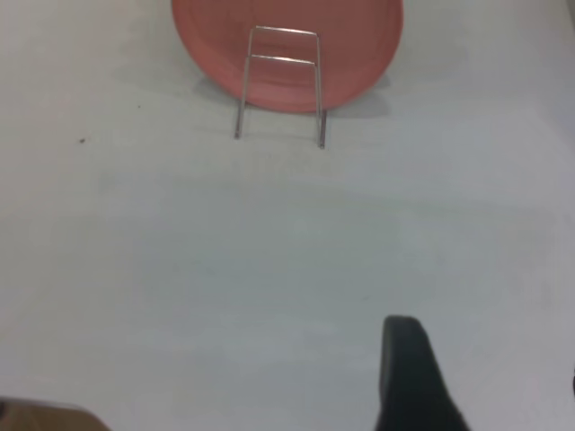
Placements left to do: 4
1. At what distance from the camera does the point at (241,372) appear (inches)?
The depth is 16.6 inches.
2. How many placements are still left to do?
There are 4 placements left to do.
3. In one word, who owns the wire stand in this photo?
Unknown
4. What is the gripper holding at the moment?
Nothing that can be seen
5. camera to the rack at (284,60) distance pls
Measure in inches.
The depth is 20.9 inches.
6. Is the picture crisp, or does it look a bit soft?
It looks a bit soft and slightly blurry.
